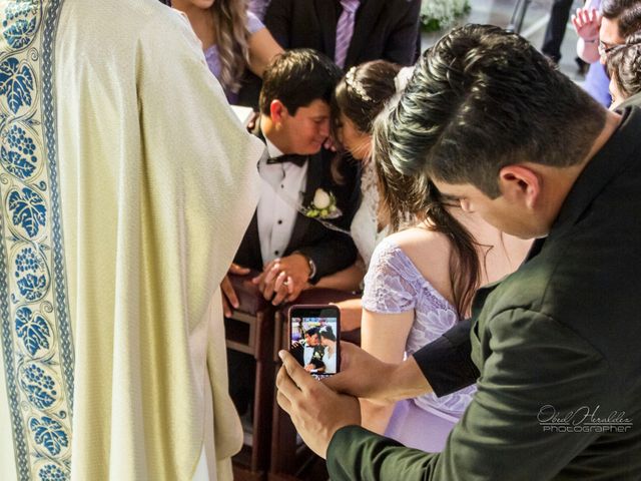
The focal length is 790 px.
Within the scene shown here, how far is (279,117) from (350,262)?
0.47 metres

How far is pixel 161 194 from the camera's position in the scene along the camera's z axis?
1361mm

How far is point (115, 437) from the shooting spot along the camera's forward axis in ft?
4.77

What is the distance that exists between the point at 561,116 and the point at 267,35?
76.9 inches

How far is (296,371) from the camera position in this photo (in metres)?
1.42

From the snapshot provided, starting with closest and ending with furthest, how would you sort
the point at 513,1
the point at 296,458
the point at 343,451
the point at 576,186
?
the point at 576,186 → the point at 343,451 → the point at 296,458 → the point at 513,1

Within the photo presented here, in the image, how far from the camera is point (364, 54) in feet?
9.94

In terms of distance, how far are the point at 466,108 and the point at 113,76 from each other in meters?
0.59

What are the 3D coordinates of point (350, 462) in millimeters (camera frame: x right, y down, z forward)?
(45, 338, 1206)

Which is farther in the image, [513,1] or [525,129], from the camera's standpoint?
[513,1]

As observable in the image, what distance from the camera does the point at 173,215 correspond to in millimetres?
1359

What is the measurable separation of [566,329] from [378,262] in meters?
0.71

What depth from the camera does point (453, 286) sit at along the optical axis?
1.63 m

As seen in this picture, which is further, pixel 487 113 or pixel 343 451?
pixel 343 451

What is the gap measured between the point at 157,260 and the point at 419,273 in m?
0.53

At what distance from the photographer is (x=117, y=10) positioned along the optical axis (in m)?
1.28

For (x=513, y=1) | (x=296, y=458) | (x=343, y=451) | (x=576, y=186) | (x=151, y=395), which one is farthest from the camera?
(x=513, y=1)

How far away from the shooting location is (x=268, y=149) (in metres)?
2.34

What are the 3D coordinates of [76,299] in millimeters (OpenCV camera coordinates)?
(-455, 109, 1476)

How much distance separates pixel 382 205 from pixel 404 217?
0.11 metres

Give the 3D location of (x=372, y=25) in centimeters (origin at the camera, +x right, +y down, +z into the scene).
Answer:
(20, -81, 300)

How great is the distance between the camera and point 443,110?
1.07m

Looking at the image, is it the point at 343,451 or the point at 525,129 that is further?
the point at 343,451
